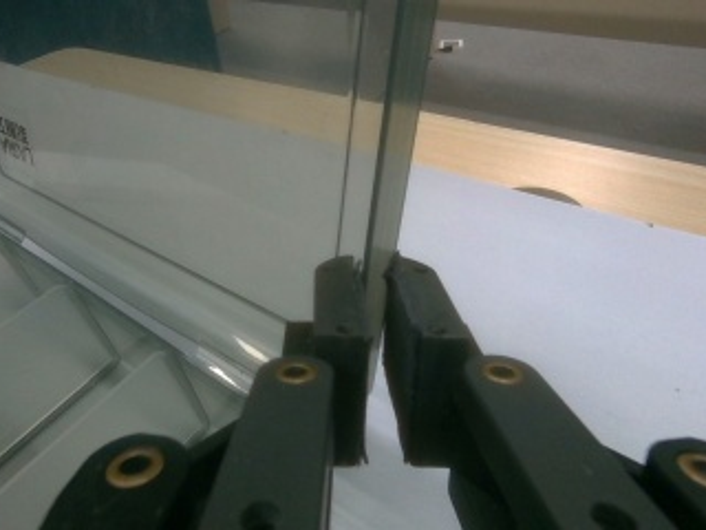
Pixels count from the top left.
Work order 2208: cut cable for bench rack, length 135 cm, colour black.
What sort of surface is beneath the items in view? A white sheet on a light wood table
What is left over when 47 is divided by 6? The remainder is 5.
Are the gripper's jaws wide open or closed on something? Closed on a clear panel
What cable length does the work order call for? The work order calls for a cable length of 135 cm.
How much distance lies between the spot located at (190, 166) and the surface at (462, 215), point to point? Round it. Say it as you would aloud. fifteen centimetres
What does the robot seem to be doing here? Moving part of a clear plastic container
